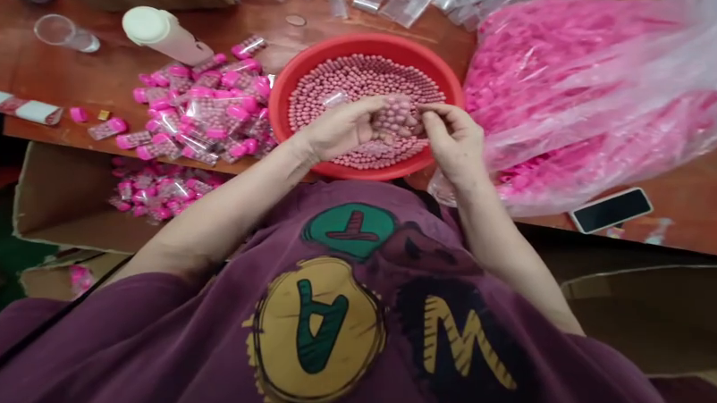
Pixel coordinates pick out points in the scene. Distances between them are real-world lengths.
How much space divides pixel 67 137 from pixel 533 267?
848 millimetres

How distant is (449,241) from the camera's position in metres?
0.351

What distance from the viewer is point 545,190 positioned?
0.606m

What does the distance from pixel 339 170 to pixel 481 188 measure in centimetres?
25.4

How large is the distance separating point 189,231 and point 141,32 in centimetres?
37.2

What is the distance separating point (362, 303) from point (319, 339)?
3.8 centimetres

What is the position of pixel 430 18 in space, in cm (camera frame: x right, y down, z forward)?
(14.6, -48.4, 49.2)

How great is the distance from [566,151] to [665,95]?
166mm

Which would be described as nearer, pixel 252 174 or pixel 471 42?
pixel 252 174

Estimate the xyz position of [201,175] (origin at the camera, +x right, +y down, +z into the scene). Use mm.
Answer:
(-433, -95, 740)

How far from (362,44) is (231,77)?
0.249 metres

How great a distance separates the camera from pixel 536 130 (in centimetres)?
44.9

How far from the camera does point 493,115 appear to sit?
1.634 ft

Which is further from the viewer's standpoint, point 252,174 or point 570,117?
point 570,117

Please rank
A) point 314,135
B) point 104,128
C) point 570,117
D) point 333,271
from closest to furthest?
point 333,271
point 314,135
point 570,117
point 104,128

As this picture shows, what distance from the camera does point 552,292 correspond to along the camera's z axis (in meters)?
0.347

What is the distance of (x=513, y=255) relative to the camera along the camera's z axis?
345mm

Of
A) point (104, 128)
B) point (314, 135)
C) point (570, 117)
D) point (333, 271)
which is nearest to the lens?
point (333, 271)

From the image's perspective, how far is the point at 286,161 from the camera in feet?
1.009

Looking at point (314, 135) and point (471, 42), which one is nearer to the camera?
point (314, 135)

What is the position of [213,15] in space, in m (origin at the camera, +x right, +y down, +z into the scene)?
(-0.277, -0.467, 0.436)

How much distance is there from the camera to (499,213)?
342 millimetres

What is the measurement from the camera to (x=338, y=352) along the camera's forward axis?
17.2 cm
